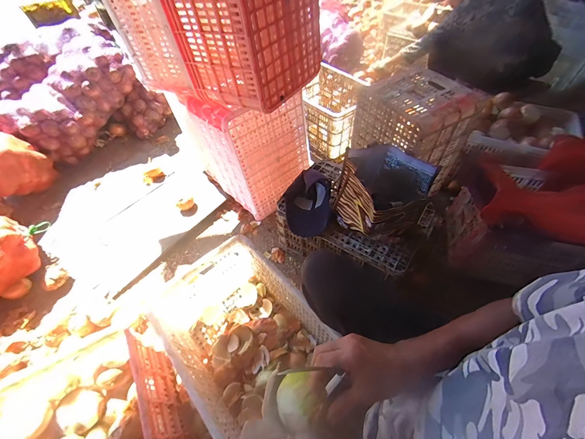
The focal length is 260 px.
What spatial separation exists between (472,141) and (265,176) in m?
0.768

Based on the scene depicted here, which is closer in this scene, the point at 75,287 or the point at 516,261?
the point at 516,261

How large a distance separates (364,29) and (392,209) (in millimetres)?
1458

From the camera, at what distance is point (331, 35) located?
1397 mm

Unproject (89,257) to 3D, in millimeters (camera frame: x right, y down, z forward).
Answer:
(-855, 158, 1114)

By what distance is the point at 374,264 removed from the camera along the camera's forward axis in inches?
30.98

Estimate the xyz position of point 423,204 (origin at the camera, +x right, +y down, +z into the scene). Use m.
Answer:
(0.310, -0.036, 0.625)

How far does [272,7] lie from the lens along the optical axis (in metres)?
0.616

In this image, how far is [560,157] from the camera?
2.543 ft

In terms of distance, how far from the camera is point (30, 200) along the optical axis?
1.250 m

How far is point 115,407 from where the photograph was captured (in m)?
0.717

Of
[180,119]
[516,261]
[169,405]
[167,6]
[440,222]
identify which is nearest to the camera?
[167,6]

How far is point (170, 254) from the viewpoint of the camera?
3.696 ft

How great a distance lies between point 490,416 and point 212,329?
2.699 ft

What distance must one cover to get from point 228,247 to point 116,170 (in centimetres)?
94.9

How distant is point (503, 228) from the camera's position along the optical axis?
73.6 cm

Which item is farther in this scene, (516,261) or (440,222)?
(440,222)

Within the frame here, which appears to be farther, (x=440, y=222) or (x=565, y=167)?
(x=440, y=222)

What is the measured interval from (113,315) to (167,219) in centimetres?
44.0

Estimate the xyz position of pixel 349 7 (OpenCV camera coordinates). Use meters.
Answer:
(0.382, -1.424, 1.778)

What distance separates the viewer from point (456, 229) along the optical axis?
0.965 m

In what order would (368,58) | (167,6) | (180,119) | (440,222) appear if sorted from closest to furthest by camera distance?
1. (167,6)
2. (440,222)
3. (180,119)
4. (368,58)

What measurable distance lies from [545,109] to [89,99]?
186.4 centimetres
